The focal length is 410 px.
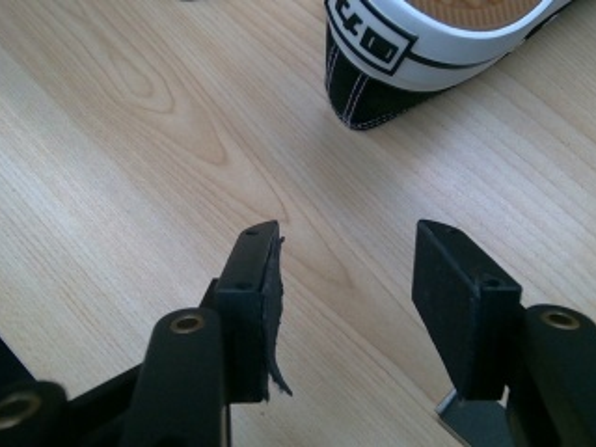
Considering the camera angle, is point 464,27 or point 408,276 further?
point 408,276

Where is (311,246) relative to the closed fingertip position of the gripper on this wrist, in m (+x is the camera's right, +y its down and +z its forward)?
(-0.007, 0.004, 0.064)

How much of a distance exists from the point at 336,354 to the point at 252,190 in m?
0.079

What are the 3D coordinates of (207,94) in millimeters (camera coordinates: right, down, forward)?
(-42, -61, 192)

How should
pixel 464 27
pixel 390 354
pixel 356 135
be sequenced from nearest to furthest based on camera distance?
pixel 464 27 → pixel 390 354 → pixel 356 135

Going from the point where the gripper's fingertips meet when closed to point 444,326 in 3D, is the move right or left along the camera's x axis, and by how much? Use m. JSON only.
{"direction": "right", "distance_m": 0.018}

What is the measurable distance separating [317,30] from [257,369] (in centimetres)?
17.4

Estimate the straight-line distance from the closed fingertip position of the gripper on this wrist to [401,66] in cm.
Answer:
6.0

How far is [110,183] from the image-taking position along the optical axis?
0.184m

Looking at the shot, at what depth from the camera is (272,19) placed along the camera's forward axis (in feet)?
0.657

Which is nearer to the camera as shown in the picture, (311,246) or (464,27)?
(464,27)

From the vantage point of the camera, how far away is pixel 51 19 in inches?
7.97

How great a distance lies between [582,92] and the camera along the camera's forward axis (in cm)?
18.9

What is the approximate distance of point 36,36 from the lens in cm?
20.1

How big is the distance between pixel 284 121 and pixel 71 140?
9.8 cm

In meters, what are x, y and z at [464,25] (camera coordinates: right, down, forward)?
(0.047, -0.056, 0.112)

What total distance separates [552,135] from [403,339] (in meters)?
0.119

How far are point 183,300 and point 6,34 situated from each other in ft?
0.519

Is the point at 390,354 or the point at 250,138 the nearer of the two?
the point at 390,354

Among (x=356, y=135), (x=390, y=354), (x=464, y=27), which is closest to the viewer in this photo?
(x=464, y=27)

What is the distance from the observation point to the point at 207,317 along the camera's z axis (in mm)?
72

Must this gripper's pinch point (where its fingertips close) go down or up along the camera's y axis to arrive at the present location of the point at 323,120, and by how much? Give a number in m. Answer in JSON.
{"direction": "up", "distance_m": 0.055}

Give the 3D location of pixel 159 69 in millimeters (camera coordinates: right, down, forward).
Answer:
(-66, -73, 196)

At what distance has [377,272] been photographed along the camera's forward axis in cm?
17.3

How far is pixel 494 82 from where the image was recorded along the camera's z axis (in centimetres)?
19.1

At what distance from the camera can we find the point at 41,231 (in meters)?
0.181

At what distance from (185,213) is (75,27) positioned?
111 millimetres
